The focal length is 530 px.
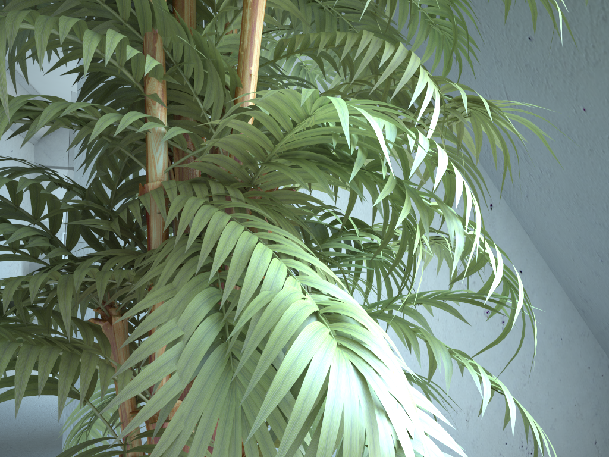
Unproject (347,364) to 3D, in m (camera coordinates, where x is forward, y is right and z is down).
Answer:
(0.31, 0.03, 0.08)

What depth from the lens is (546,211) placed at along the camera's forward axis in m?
1.71

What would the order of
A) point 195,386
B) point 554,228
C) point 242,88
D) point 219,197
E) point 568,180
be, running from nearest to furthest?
point 195,386, point 219,197, point 242,88, point 568,180, point 554,228

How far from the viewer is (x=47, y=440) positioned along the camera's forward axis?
5.13 ft

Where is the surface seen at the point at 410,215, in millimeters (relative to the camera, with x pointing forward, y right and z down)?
(519, 104, -13)

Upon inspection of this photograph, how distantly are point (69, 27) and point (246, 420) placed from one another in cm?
35

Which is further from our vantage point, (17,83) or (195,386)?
(17,83)

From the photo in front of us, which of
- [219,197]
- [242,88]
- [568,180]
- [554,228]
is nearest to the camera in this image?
[219,197]

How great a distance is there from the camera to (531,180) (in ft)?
5.51

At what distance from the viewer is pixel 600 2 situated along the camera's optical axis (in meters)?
1.11

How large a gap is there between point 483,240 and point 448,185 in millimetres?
66

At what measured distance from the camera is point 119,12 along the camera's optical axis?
55 cm

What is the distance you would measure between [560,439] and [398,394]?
1912 mm

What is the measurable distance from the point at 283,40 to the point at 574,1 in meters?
0.86

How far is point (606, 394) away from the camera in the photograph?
192 cm

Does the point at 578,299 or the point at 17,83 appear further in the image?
the point at 578,299

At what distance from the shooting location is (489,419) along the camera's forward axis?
1828 millimetres

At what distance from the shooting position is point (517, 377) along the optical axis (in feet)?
6.09

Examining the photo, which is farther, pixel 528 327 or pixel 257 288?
pixel 528 327

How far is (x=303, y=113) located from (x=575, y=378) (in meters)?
1.87

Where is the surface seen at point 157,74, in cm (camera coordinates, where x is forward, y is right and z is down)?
(56, -15, -16)

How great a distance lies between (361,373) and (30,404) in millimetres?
1571

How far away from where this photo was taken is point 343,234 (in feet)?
2.29
